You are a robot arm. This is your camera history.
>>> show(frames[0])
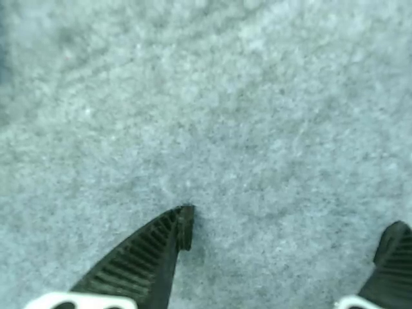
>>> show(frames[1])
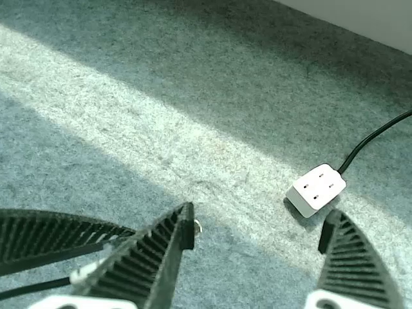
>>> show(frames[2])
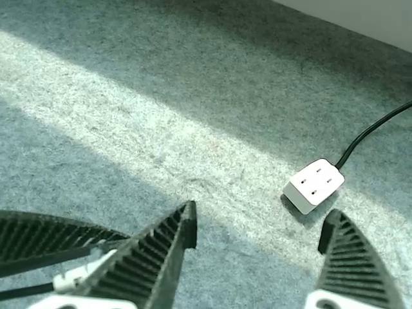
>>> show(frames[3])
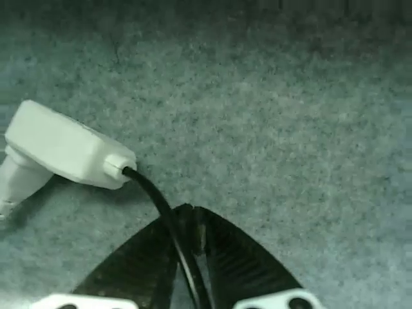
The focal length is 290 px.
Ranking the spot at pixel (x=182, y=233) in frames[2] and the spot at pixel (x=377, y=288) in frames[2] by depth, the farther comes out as the spot at pixel (x=182, y=233) in frames[2].
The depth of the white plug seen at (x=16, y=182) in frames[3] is 14.6 cm.
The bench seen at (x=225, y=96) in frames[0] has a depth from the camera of 12.2 cm.
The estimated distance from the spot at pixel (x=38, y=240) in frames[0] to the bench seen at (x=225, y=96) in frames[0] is 11.7 cm.
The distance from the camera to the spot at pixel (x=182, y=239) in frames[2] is 10.6 cm.
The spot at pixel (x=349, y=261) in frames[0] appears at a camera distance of 13.6 cm.
